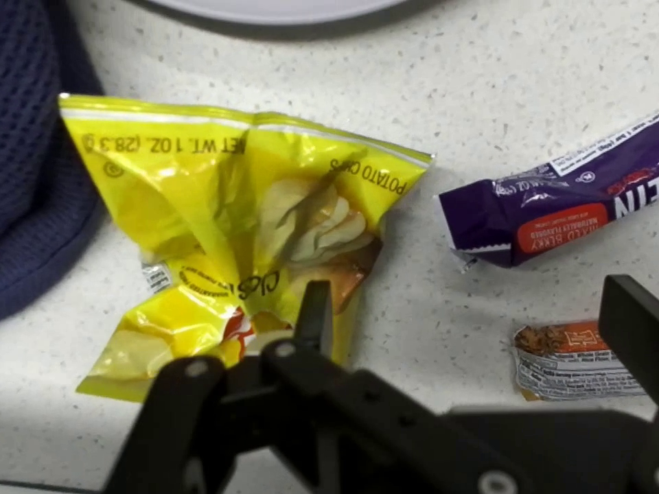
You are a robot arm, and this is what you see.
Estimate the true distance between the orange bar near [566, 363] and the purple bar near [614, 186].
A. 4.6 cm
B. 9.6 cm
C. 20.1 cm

B

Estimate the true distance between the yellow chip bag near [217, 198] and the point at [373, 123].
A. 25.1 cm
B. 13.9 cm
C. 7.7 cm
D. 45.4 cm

C

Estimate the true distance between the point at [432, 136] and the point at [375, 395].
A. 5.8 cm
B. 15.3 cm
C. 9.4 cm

B

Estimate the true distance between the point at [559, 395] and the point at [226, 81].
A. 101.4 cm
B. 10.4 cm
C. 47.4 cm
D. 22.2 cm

D

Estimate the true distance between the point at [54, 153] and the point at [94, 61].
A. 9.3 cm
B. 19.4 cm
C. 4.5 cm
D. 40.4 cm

C

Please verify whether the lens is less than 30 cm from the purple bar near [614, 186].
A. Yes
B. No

A

